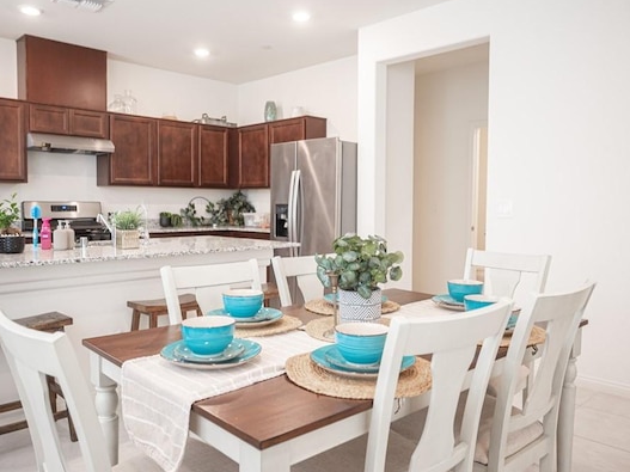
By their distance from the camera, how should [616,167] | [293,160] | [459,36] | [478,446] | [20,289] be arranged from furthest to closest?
[293,160]
[459,36]
[616,167]
[20,289]
[478,446]

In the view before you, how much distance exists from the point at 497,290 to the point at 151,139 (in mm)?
4235

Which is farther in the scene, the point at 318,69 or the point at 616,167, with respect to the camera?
the point at 318,69

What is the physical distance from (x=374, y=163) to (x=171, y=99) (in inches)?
115

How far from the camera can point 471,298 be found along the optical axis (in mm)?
1822

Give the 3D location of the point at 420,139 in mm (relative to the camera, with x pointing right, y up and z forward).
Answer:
(1295, 1194, 6357)

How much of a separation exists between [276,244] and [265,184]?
2.51 m

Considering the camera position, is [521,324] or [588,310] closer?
[521,324]

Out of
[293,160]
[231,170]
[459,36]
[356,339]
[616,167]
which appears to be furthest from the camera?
[231,170]

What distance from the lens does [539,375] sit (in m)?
1.63

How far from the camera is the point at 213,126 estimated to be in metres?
6.16

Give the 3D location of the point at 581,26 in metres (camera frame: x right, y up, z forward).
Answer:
(1.71, 1.34, 3.31)

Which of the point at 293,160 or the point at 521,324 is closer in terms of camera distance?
the point at 521,324

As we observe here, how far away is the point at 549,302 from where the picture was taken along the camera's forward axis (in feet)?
4.79

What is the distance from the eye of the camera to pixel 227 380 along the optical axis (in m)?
1.28

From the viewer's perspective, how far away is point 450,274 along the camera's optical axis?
6.12 metres

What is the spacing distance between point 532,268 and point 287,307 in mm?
1186

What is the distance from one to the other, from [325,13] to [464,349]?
3.76m

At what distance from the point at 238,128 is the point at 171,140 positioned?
0.87 meters

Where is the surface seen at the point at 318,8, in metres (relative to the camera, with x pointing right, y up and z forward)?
(0.03, 1.86, 4.19)

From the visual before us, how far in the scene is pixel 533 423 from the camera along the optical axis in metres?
1.77

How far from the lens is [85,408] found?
1032 mm

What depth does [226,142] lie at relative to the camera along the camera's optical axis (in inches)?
249
